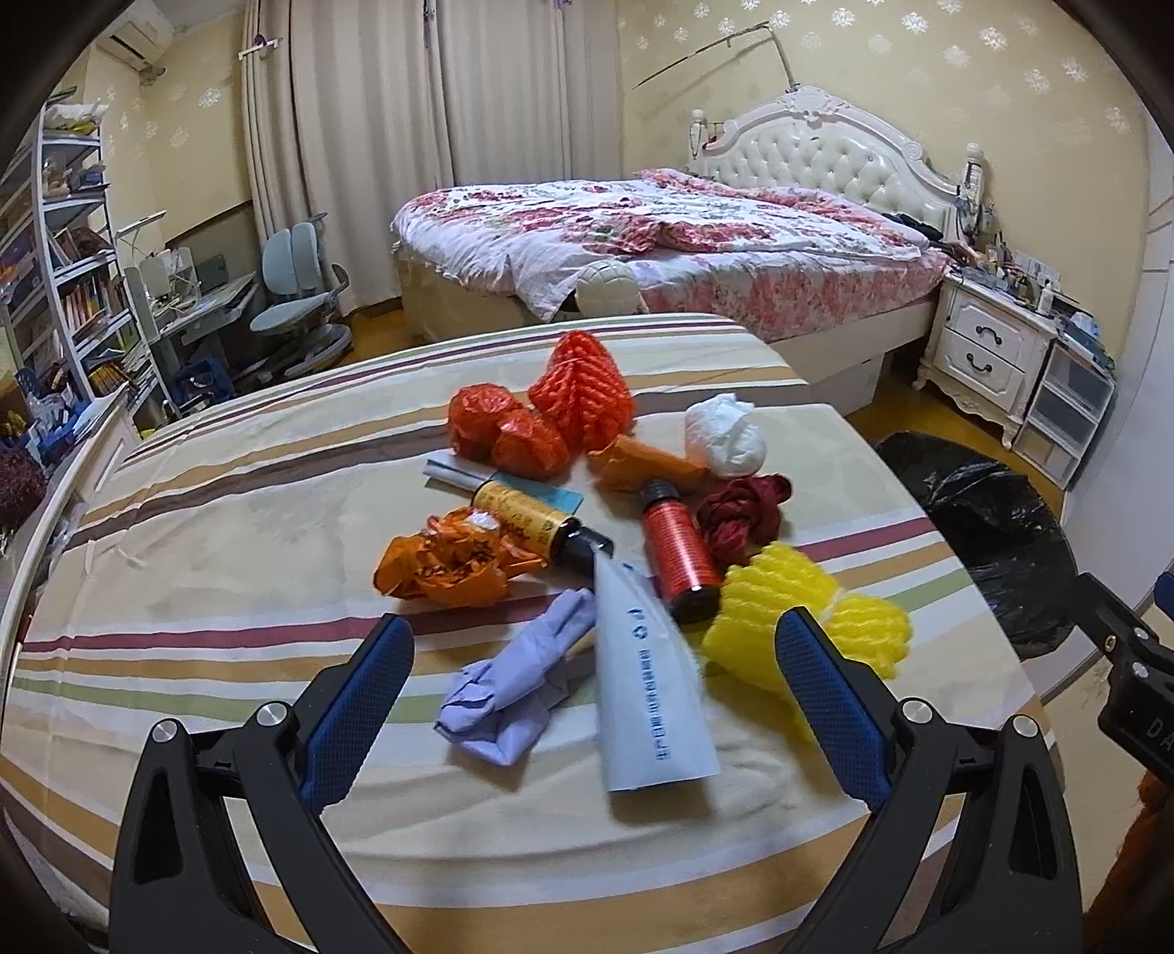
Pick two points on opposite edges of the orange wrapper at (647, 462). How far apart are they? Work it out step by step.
Actual size ~ 2.4 cm
Endpoints: (637, 491), (654, 447)
Size in the image = sqrt((654 - 637)**2 + (491 - 447)**2) = 47 px
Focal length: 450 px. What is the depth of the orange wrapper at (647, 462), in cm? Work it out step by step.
Depth = focal length * actual size / size in the image = 450 * 2.4 / 47 = 23.0 cm
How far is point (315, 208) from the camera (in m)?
1.82
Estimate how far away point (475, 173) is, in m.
2.22
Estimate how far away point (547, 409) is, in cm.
24.8
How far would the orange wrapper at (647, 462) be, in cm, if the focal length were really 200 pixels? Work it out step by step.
Depth = focal length * actual size / size in the image = 200 * 2.4 / 47 = 10.2 cm
